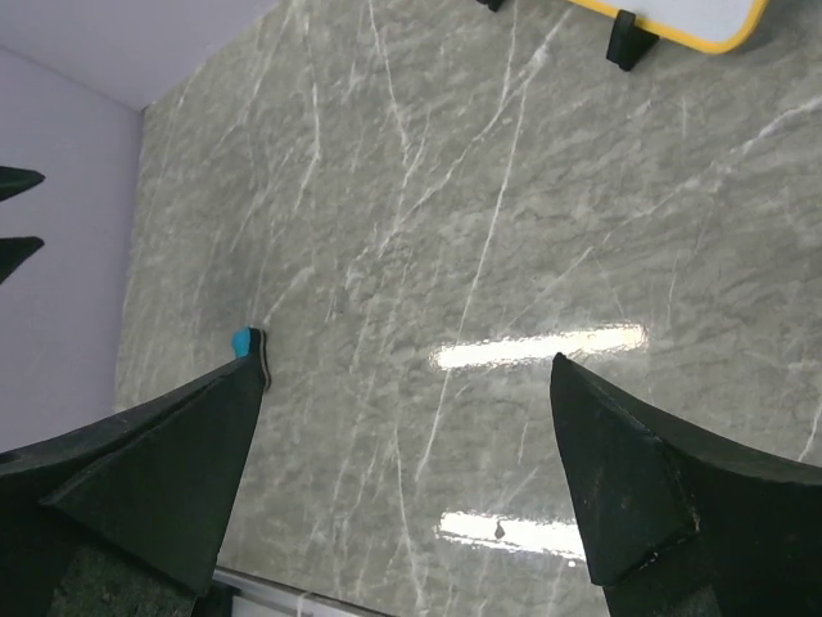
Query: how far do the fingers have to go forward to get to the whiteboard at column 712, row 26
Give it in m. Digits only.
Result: 0.234
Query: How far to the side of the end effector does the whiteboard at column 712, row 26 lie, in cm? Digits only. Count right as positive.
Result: +17.5
